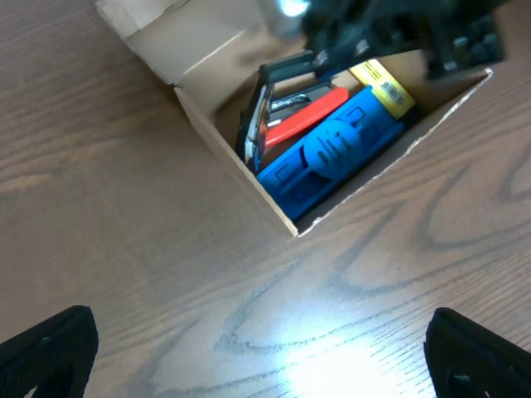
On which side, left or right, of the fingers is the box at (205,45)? The answer is left.
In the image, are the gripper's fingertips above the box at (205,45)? No.
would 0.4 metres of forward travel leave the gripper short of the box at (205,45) No
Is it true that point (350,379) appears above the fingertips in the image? No.
